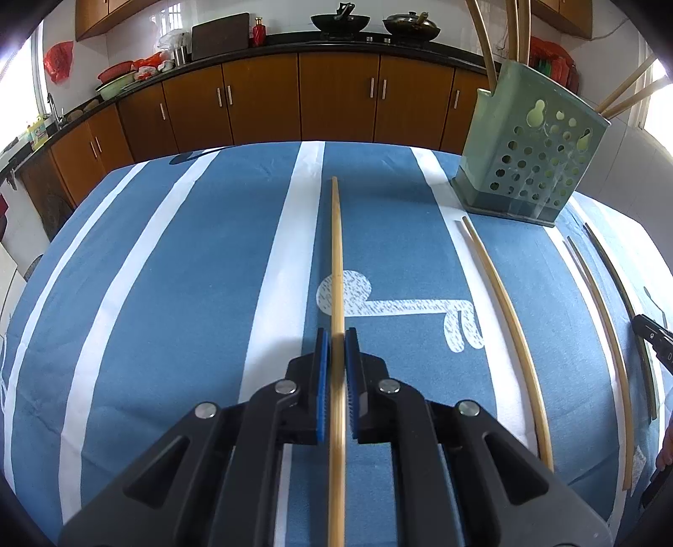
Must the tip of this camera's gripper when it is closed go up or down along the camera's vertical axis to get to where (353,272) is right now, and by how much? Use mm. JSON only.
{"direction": "up", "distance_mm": 36}

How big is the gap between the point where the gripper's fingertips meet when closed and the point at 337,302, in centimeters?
2.2

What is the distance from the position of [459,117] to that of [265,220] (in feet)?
4.55

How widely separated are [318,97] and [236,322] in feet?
4.18

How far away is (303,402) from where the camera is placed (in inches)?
2.81

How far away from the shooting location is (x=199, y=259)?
16.5cm

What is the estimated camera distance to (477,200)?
0.20 m

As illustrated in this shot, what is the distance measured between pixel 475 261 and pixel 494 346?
2.67 inches

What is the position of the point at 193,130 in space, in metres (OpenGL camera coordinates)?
(-0.801, 0.808, -1.124)

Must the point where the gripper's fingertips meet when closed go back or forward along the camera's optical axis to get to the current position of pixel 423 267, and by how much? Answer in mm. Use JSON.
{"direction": "forward", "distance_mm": 35}

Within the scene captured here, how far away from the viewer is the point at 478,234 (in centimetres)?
18.6

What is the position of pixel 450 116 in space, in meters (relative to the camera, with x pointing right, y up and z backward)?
(0.605, 0.832, -1.080)

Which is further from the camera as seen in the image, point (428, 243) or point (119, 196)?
point (119, 196)

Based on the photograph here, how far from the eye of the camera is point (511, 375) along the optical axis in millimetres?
116

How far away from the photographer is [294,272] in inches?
6.31

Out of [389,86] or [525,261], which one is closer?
[525,261]

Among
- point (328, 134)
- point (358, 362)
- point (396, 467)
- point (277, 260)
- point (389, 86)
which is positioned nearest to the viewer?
point (396, 467)

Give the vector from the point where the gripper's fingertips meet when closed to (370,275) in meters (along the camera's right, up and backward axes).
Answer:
(0.022, 0.034, -0.029)

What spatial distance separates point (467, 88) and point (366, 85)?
52.8cm

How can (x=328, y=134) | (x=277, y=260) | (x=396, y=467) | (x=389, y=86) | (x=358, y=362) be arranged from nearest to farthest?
(x=396, y=467), (x=358, y=362), (x=277, y=260), (x=389, y=86), (x=328, y=134)

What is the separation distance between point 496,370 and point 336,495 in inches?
4.19

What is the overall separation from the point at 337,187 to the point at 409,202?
0.06 metres

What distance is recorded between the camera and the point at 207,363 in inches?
4.70

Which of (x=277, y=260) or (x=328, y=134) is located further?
(x=328, y=134)

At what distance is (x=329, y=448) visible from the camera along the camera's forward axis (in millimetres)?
94

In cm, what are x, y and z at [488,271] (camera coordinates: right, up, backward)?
(11.0, 0.3, -16.3)

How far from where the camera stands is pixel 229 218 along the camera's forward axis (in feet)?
0.63
